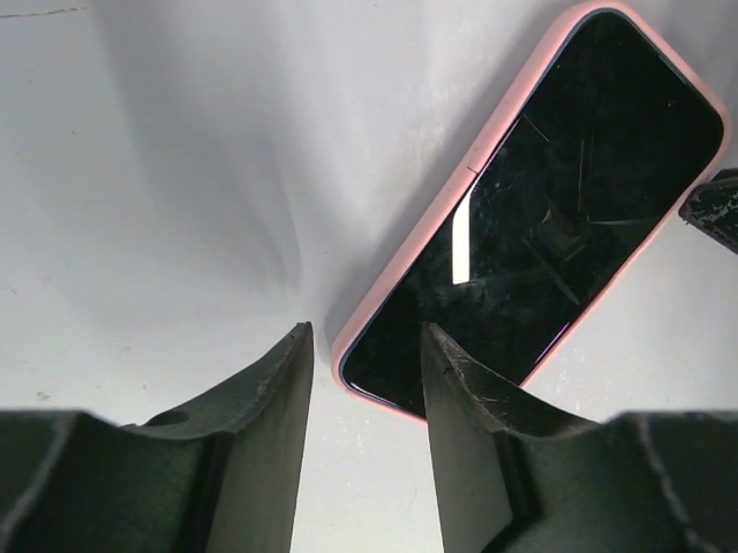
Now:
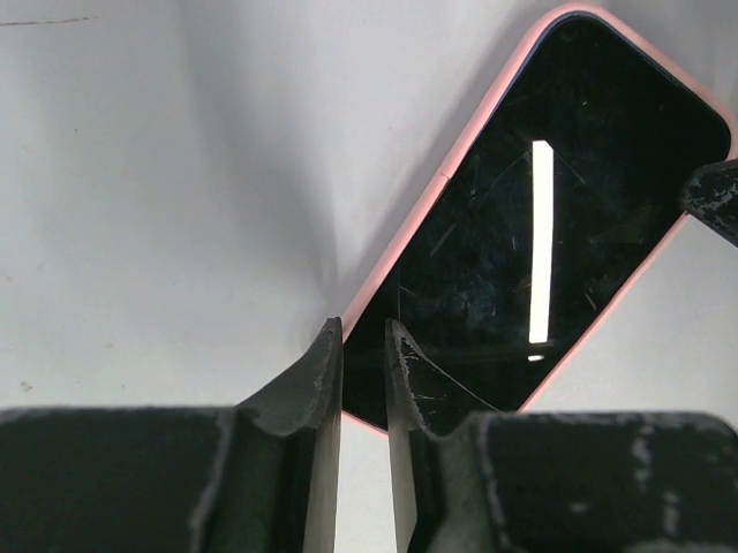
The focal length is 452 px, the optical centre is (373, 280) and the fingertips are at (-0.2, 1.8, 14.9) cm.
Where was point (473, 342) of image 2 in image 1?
[487, 324]
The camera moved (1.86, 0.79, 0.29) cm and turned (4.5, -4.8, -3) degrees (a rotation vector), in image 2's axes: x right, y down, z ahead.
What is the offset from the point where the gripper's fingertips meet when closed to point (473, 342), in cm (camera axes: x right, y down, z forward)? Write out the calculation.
In image 1: (487, 324)
Lens distortion: small
With the camera's turn undone = (487, 324) rotated by (-4.5, 4.8, 3) degrees = (526, 369)
Shift in x = 526 - 473 = 53 px
Pixels from centre = 526 - 373 = 153 px
Depth = (focal length * move right - pixels from centre * move ahead) / shift = (452 * 1.86 - 153 * 0.29) / 53 = (840.72 - 44.37) / 53 = 796.35 / 53 = 15.0 cm
Right of the camera = (x - centre x) * depth / focal length = (473 - 373) * 15.0 / 452 = 3.3 cm
Down from the camera = (y - centre y) * depth / focal length = (342 - 280) * 15.0 / 452 = 2.1 cm
From the fingertips = (right, down, depth) - fingertips = (3.3, 2.1, 15.0) - (-0.2, 1.8, 14.9) = (3.5, 0.3, 0.1) cm
Would the fingertips close on that exact spot? maybe
